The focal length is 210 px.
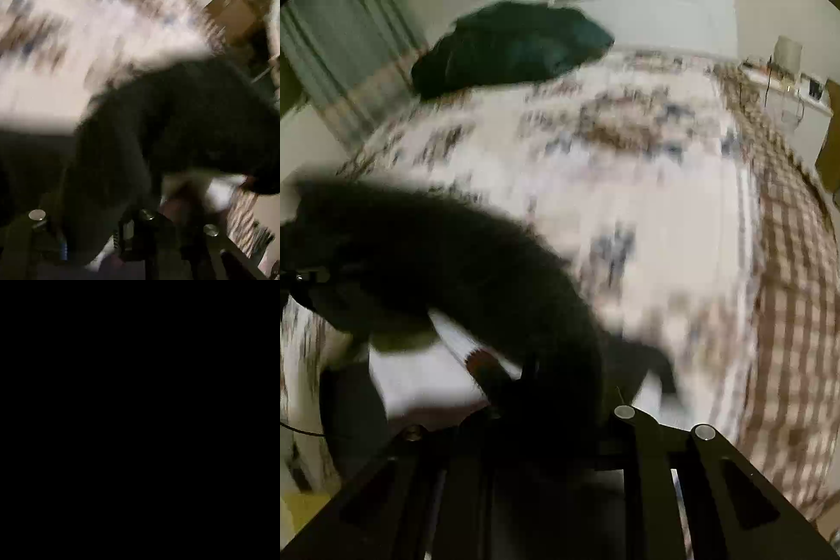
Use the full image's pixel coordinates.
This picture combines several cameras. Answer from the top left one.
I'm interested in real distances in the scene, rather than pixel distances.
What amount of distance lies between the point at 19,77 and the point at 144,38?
0.28 m

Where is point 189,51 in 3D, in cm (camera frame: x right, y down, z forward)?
(13.8, -22.5, 51.0)

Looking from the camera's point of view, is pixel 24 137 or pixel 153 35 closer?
pixel 24 137

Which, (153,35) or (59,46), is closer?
(59,46)

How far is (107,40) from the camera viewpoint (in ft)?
1.14

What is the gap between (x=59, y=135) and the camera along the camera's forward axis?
0.774ft

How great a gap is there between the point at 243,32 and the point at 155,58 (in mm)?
1638

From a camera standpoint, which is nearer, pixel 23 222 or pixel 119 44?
pixel 23 222

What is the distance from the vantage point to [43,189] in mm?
201

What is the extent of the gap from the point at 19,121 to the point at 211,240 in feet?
0.78

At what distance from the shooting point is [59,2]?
1.015ft

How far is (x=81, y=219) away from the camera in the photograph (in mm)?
90

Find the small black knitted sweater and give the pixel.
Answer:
(184, 125)

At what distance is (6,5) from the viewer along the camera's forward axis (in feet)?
0.79

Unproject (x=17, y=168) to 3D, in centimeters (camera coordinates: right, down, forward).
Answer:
(-12.9, 3.3, 19.8)

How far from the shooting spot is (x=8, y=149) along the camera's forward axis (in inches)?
7.84

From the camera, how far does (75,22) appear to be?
1.039ft

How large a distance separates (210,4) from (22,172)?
1841mm
